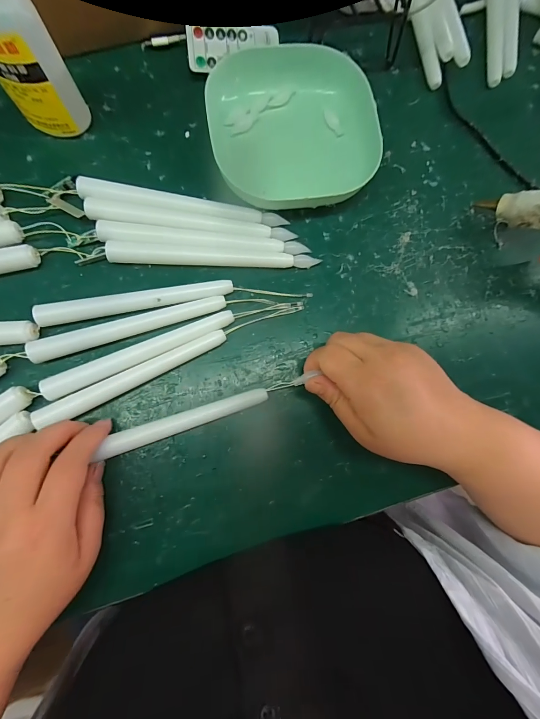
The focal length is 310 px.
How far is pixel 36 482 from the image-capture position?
189 mm

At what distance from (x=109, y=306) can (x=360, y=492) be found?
25.5 cm

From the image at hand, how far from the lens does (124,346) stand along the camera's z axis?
24.9 centimetres

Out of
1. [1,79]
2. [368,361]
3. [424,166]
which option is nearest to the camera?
[368,361]

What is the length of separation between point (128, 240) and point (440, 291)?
10.88 inches

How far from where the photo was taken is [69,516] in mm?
194

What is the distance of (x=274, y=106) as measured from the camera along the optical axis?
0.290m

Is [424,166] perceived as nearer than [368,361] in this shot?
No

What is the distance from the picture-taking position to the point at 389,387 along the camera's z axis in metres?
0.197

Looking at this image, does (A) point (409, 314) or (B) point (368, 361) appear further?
(A) point (409, 314)

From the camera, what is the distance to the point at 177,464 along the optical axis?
24.3cm

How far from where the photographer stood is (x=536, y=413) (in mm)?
271

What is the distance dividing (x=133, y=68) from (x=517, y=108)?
1.286ft

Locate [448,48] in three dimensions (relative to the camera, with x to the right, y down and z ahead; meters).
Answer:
(0.173, -0.301, 0.296)

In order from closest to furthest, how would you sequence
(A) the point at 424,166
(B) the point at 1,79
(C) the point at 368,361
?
(C) the point at 368,361, (B) the point at 1,79, (A) the point at 424,166

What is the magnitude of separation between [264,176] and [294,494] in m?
0.281

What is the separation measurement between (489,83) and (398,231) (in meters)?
0.201

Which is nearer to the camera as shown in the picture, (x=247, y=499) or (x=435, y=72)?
(x=247, y=499)

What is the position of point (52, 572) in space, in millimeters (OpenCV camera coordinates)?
(-128, 126, 180)

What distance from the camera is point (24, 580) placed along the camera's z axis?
17.1cm

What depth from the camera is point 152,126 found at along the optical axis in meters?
0.281

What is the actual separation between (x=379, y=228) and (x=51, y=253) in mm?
289

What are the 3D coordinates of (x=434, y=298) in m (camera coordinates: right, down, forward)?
(0.150, -0.056, 0.279)
